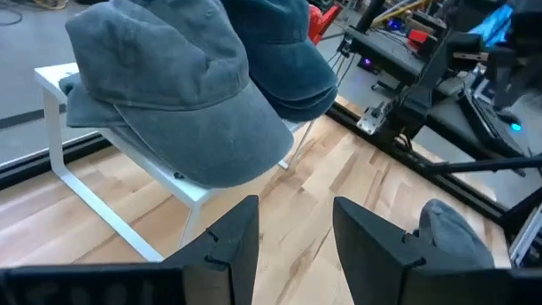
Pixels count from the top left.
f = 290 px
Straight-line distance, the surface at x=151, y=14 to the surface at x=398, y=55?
around 87.7 centimetres
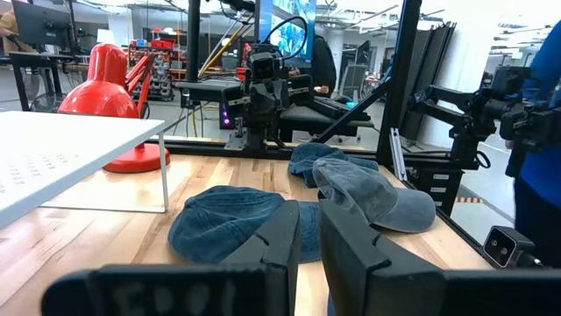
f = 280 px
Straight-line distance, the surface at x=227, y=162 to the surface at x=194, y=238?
around 34.8 centimetres
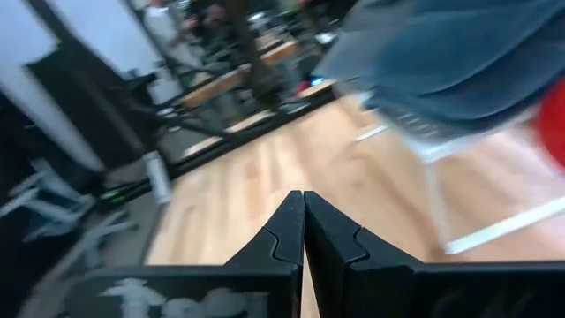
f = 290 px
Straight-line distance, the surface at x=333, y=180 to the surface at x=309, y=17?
around 445.3 centimetres
